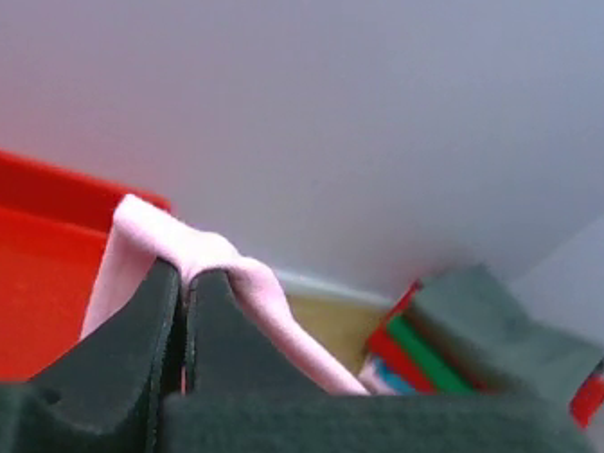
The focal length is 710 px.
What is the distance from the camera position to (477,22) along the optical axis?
30.60 inches

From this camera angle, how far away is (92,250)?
2.827 ft

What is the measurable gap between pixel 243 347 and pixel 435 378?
887mm

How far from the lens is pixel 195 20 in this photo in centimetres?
70.4

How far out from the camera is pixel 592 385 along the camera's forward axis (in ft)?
3.12

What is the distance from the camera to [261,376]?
8.2cm

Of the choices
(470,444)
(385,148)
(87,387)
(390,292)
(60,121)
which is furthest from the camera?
(390,292)

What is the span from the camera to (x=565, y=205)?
1.05 meters

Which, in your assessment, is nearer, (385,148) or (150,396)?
(150,396)

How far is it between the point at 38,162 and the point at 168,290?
74.3cm

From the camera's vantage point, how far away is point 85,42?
0.70 metres

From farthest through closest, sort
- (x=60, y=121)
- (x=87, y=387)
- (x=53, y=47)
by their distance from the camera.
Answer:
(x=60, y=121) → (x=53, y=47) → (x=87, y=387)

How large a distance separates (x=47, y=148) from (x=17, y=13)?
179mm

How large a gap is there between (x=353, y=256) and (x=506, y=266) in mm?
255

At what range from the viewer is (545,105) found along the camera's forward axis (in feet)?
2.92

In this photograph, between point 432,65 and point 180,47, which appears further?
point 432,65

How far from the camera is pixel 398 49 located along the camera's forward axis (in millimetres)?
783

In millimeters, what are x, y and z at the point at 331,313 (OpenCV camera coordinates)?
(41, 125, 1045)

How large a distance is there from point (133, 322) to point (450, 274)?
97.5 centimetres

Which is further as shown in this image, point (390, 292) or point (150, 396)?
point (390, 292)

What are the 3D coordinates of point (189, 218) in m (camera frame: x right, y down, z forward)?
(-0.149, -0.011, 0.922)

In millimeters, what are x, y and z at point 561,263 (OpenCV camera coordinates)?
(388, 53, 1116)

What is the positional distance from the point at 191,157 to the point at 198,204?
0.269 feet
